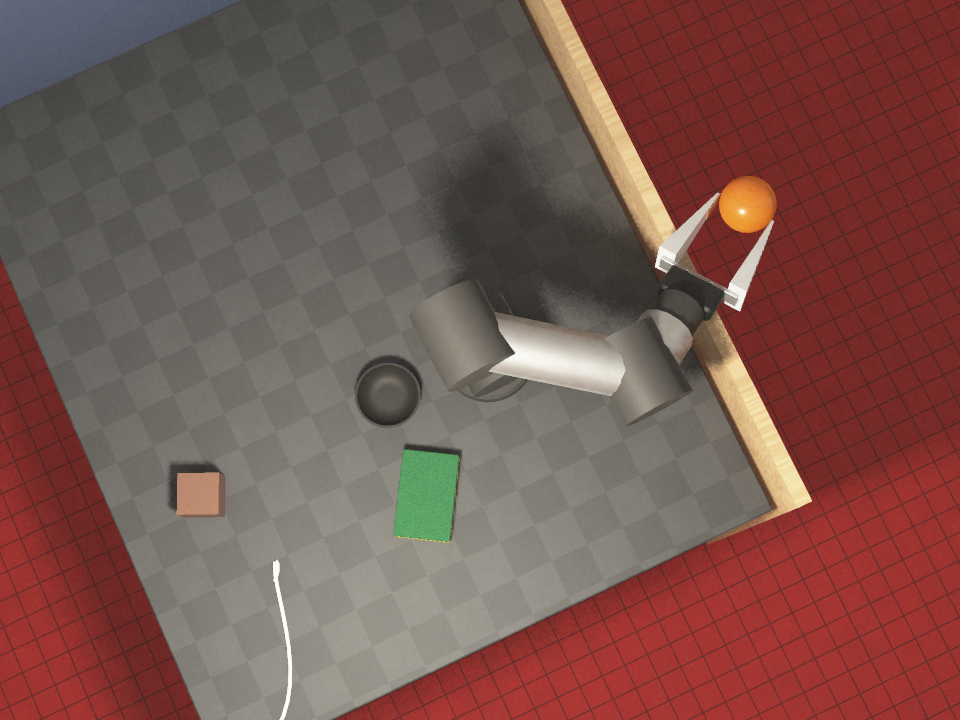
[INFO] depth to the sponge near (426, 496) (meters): 2.13
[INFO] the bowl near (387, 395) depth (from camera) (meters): 2.17
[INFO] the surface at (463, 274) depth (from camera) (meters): 2.20
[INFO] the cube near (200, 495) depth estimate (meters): 2.11
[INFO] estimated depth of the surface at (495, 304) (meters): 2.07
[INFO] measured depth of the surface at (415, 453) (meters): 2.14
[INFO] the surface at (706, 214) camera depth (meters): 2.10
